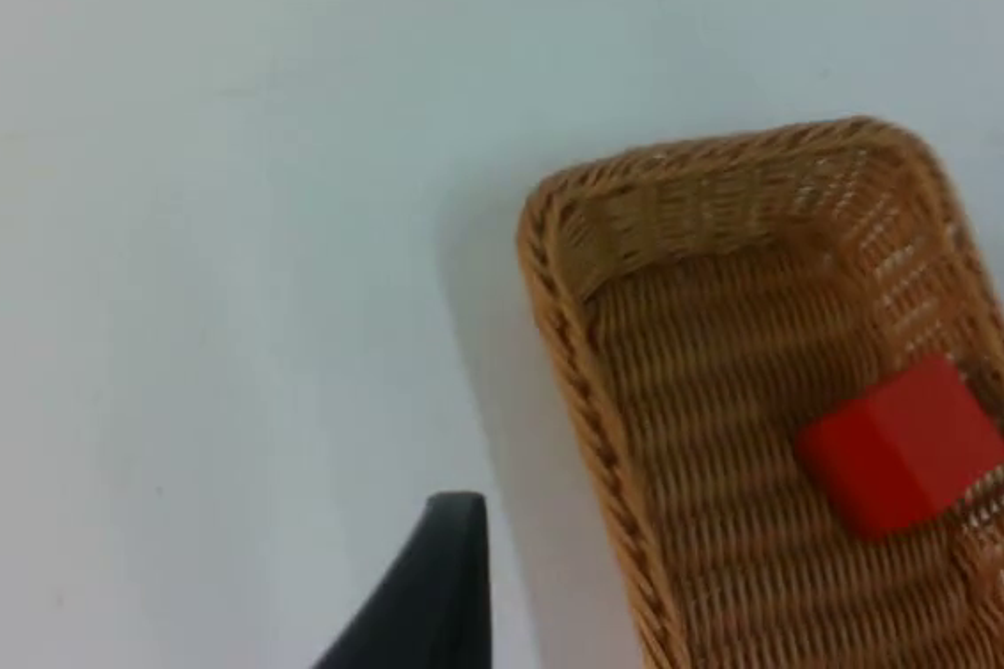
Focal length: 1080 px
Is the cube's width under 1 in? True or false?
false
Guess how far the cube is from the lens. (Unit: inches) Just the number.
16.6
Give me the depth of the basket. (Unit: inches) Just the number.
17.9
